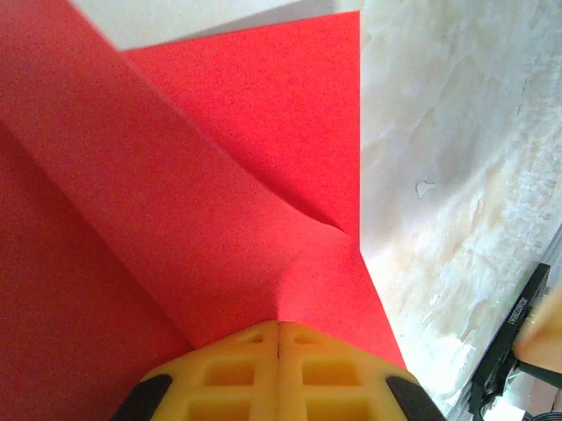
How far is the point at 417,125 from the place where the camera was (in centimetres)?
12.1

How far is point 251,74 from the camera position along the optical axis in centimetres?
6.8

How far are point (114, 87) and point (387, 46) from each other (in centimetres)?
7.8

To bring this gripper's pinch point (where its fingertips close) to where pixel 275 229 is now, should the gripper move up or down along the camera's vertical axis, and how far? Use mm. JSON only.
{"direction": "up", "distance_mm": 30}

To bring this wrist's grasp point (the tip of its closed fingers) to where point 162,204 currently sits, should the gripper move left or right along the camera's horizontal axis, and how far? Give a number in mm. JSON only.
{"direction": "left", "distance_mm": 21}

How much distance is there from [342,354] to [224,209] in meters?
0.039

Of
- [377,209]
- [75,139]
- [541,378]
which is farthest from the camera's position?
[541,378]

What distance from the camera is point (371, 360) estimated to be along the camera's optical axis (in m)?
0.070

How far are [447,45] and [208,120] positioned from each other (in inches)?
4.06

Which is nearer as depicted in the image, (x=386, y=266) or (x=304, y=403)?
(x=304, y=403)

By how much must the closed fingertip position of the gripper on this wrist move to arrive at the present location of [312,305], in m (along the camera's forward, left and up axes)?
(0.005, -0.010, 0.008)

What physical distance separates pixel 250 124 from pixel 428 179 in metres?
0.094

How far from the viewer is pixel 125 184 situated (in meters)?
0.057

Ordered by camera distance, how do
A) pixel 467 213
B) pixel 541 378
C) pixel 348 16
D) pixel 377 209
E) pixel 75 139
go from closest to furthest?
1. pixel 75 139
2. pixel 348 16
3. pixel 377 209
4. pixel 467 213
5. pixel 541 378

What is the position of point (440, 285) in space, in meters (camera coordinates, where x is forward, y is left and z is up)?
(0.180, -0.086, -0.038)

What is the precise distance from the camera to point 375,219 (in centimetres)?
11.7

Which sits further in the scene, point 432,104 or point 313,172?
point 432,104

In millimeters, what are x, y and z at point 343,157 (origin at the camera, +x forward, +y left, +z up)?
(93, -18, 15)

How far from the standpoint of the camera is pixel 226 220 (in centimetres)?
7.2

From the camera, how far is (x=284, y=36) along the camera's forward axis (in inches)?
2.77

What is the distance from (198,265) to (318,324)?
49 millimetres

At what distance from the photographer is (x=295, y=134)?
0.080 meters

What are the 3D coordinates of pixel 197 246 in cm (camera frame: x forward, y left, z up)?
(6.9, 1.6, -0.6)

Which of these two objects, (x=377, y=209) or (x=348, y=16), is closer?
(x=348, y=16)

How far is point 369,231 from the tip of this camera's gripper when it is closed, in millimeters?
47

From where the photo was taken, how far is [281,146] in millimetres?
78

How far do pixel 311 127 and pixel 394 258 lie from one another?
7.5 cm
